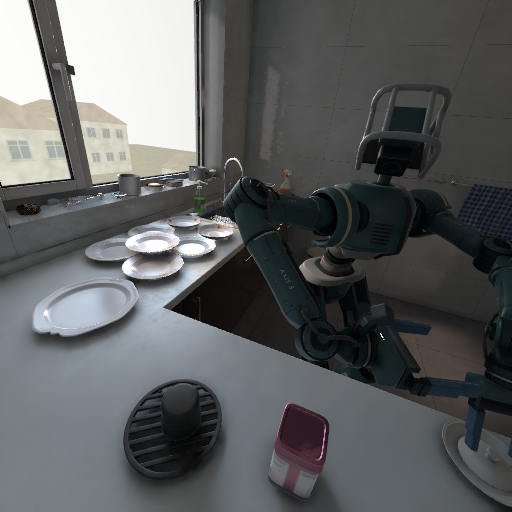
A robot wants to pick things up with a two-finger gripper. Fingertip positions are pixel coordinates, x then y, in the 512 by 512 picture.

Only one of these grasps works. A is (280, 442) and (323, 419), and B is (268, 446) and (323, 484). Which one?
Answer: B

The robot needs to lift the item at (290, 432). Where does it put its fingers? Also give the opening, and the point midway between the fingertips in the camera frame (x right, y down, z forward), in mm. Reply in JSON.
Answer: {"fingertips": [[274, 429], [328, 455]], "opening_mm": 90, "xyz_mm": [73, 305, 396]}

